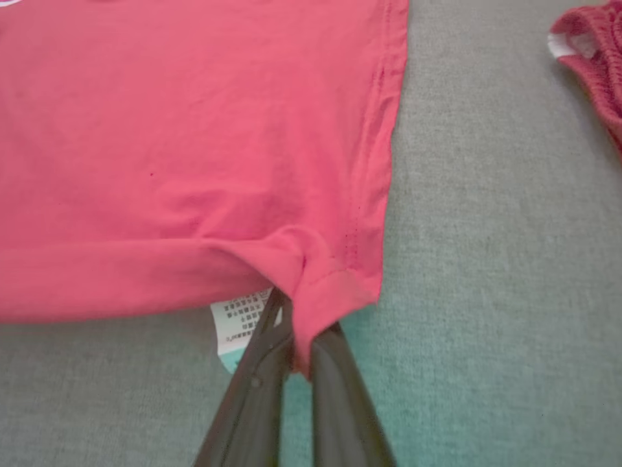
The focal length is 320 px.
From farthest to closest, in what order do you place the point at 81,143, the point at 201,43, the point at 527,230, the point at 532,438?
1. the point at 201,43
2. the point at 81,143
3. the point at 527,230
4. the point at 532,438

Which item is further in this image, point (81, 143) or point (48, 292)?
point (81, 143)

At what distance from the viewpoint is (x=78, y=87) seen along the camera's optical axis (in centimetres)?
19.8

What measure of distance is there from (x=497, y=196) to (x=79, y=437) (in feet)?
0.719

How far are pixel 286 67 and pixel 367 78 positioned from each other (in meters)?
0.049

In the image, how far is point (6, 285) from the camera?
0.126 meters

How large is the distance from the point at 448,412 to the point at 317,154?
0.130 metres

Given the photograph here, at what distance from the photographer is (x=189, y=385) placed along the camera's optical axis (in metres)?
0.126

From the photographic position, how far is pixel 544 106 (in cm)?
19.3

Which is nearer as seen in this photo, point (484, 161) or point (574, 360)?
point (574, 360)

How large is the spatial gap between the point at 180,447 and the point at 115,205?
117 millimetres

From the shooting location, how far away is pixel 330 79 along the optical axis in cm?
19.4

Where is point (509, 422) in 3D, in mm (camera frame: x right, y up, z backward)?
(78, -74, -121)

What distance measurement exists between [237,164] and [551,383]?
17.1 centimetres

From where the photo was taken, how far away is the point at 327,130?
17.4 cm

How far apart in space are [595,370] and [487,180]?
0.313 ft

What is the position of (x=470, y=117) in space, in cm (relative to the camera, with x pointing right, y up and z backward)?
(8.9, 6.5, -18.7)

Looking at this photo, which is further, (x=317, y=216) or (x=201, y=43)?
(x=201, y=43)

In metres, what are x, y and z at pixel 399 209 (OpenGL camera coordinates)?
(0.043, 0.012, -0.159)

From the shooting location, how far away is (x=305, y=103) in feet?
0.604

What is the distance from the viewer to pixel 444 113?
0.188 m

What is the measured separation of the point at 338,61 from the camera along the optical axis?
20.4 cm

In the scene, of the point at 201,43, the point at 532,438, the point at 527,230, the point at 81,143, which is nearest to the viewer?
the point at 532,438
